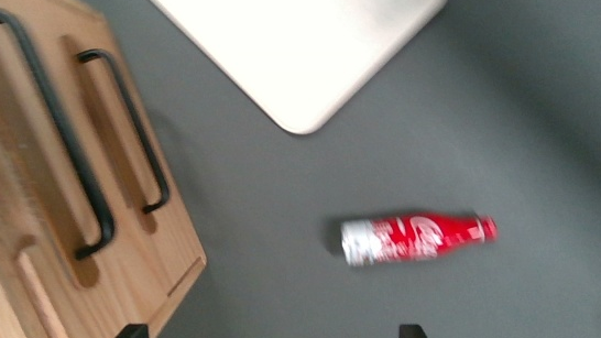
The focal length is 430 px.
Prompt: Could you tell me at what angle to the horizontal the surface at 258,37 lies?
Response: 1 degree

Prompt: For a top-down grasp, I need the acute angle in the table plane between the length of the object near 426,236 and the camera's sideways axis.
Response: 7 degrees

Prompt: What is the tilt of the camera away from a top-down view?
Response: 6 degrees

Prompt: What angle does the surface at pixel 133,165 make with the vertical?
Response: 0 degrees

